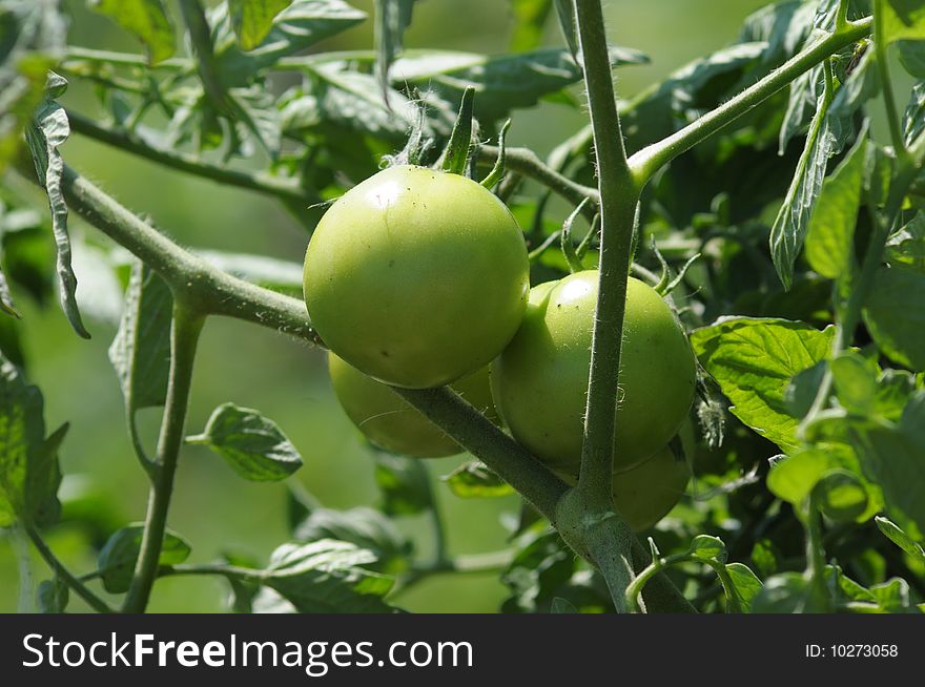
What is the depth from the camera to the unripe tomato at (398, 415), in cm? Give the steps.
Edge pixels: (339, 403), (498, 416)
Real size across the view ≈ 4.2 cm
Apparent size = √((498 - 339)² + (416 - 403)²) = 160 px
Focal length ≈ 4230 px
Distance = focal length · real size / apparent size = 4230 · 4.2 / 160 = 111.0 cm
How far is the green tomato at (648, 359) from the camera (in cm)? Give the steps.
Edge pixels: (490, 372), (695, 372)
Real size across the view ≈ 5.2 cm
Apparent size = 695 - 490 = 205 px
Distance = focal length · real size / apparent size = 4230 · 5.2 / 205 = 107.3 cm
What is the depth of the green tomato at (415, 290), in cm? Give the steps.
Edge pixels: (302, 276), (529, 276)
Real size across the view ≈ 5.6 cm
Apparent size = 529 - 302 = 227 px
Distance = focal length · real size / apparent size = 4230 · 5.6 / 227 = 104.4 cm
